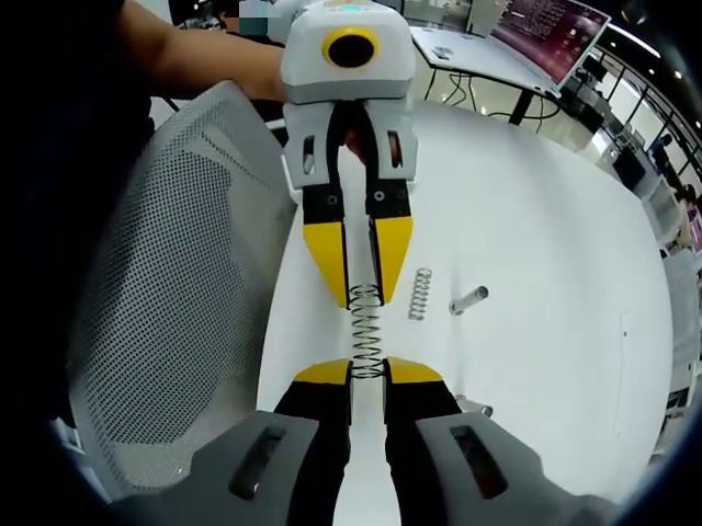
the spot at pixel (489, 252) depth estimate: 25.3cm
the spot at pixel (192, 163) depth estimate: 15.7cm
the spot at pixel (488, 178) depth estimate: 30.9cm
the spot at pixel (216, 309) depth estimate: 19.1cm
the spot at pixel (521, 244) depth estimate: 25.9cm
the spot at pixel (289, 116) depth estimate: 12.0cm
